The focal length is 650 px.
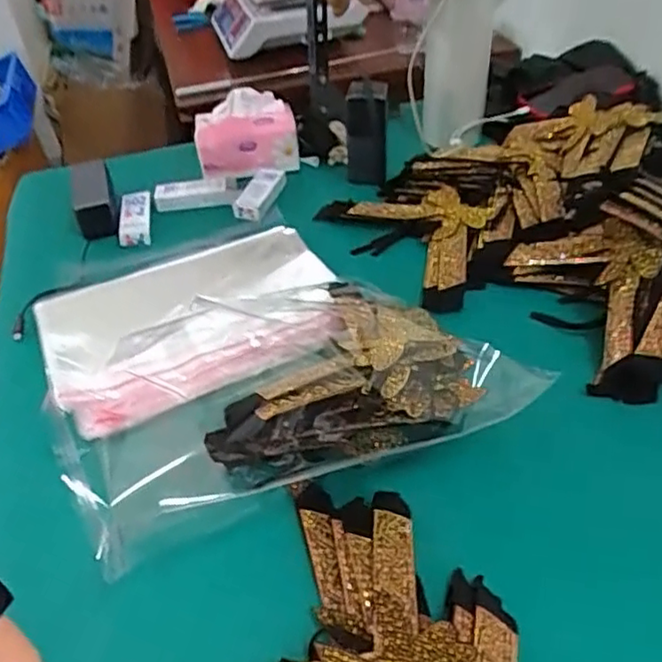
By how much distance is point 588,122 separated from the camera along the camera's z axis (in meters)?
0.879

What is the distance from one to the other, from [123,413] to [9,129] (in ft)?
4.539

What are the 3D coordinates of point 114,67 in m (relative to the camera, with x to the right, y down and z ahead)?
(-0.696, -0.847, 2.097)

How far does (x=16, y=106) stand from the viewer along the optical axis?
170.8 cm

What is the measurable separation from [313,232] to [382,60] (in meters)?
0.696

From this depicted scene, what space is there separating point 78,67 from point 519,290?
1823mm

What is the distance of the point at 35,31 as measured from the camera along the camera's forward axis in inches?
83.20

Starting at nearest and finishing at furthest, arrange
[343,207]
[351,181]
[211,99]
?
[343,207]
[351,181]
[211,99]

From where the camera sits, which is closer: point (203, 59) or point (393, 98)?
point (393, 98)

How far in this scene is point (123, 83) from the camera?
205.0cm

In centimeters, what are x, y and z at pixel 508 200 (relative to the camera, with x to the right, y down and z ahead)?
(22.9, -16.8, 83.9)

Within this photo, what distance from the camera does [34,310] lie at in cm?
72.5

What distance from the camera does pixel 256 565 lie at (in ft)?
1.746

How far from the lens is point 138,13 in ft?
7.079

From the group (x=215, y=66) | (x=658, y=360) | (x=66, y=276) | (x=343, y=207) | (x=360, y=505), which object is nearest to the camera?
(x=360, y=505)

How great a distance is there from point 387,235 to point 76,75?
1.631 meters

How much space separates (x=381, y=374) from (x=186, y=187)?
1.748 feet

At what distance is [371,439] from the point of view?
55.5cm

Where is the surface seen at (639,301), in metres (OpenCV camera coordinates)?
(0.306, -0.030, 0.647)

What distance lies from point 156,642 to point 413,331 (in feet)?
1.113

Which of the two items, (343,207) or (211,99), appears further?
(211,99)

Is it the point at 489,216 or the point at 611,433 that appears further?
the point at 489,216

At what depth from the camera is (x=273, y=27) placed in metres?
1.267
